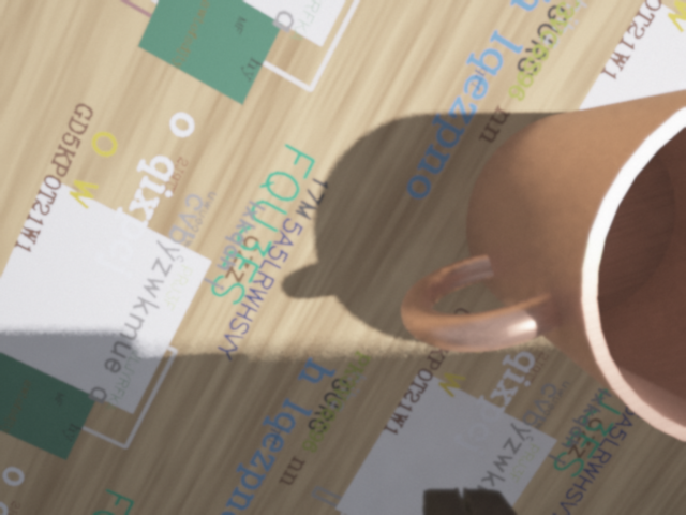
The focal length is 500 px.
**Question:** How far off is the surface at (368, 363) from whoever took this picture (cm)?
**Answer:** 21.5 cm

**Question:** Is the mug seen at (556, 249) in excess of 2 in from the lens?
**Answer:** yes

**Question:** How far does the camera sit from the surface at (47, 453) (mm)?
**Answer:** 218 mm

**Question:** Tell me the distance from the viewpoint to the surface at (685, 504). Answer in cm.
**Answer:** 23.2 cm

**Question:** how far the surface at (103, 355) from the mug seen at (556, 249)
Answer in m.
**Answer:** 0.181 m

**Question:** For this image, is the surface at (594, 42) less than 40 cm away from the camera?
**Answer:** yes

